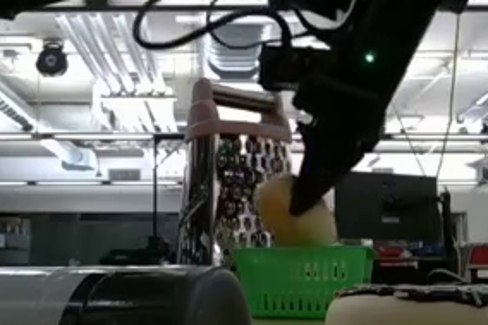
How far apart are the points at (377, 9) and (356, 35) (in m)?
0.023
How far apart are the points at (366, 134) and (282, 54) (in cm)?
10.5
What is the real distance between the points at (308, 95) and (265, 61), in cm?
7.8
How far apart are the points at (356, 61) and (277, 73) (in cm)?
6.2
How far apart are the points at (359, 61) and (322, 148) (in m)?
0.073
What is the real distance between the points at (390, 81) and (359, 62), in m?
0.029
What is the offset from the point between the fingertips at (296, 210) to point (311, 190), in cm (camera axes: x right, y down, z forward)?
1.1, -1.7, -1.5
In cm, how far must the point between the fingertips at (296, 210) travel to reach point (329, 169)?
4.7
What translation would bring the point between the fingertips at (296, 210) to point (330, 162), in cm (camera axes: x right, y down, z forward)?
2.4, -3.9, -2.4
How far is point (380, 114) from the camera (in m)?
0.370
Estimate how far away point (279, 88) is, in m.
0.494
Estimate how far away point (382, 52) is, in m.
0.427
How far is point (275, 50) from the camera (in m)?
0.432
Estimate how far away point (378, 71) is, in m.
0.430
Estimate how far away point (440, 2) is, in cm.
44.9
